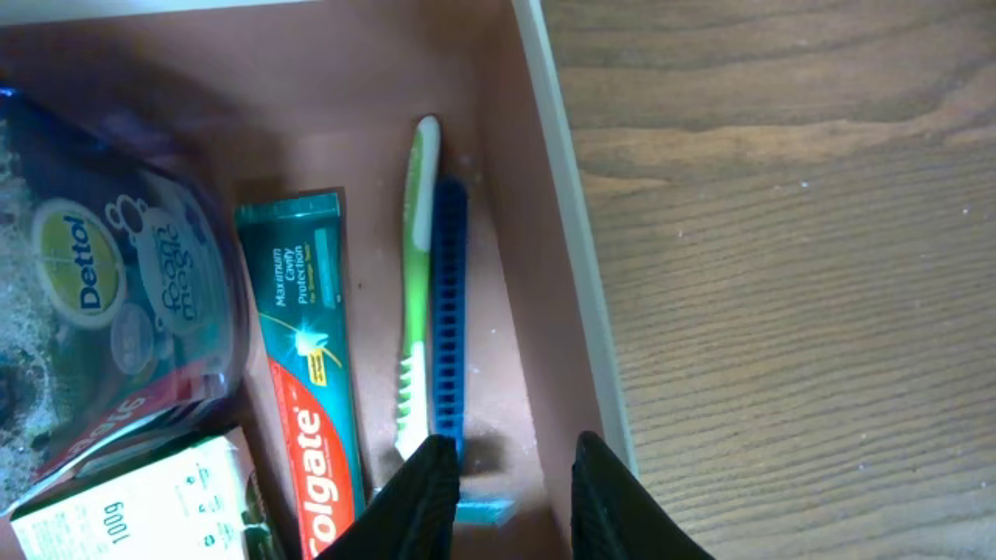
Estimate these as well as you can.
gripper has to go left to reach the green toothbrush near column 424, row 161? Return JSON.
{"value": true}
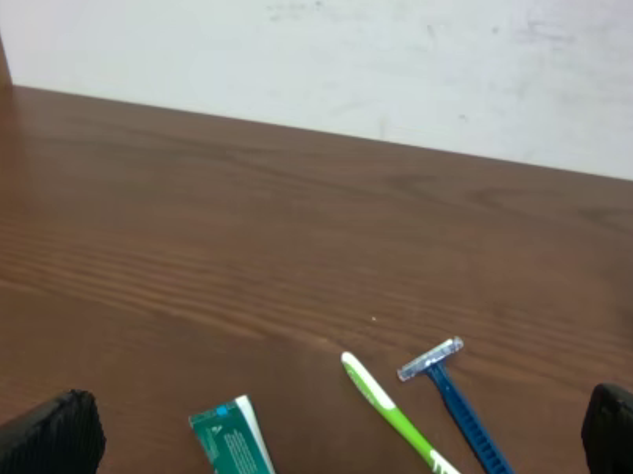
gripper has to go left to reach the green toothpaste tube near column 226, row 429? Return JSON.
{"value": true}
